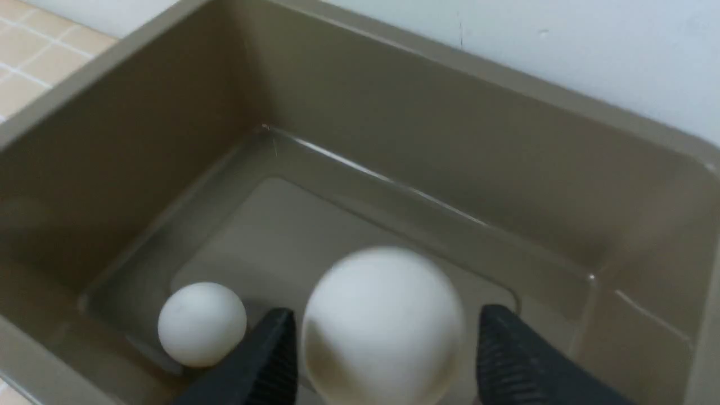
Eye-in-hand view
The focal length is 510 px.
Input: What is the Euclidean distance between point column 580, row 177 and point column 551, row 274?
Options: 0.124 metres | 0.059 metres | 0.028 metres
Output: 0.059 metres
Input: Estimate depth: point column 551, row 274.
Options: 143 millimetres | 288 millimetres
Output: 288 millimetres
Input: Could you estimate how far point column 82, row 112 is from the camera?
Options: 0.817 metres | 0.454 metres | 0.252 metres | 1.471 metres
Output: 0.252 metres
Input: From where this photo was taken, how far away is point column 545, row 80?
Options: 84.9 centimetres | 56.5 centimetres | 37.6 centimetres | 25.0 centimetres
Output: 25.0 centimetres
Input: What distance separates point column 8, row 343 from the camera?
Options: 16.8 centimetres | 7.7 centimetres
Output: 16.8 centimetres
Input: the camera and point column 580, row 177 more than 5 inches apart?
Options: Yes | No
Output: Yes
